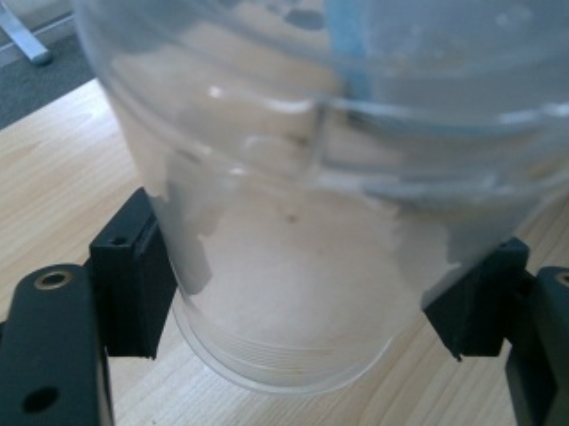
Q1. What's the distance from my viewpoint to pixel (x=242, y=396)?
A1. Close to 23.3 centimeters.

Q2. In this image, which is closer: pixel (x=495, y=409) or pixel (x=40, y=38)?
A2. Pixel (x=495, y=409) sits closer.

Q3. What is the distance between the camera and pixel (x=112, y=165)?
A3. That's 32.1 centimeters.

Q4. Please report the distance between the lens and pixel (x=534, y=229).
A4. Approximately 30.3 centimeters.

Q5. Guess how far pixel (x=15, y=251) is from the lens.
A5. I'd say 27.7 centimeters.

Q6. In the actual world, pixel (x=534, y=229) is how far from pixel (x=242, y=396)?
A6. My estimate is 24.8 centimeters.

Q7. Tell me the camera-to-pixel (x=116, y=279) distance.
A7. I'd say 7.5 centimeters.

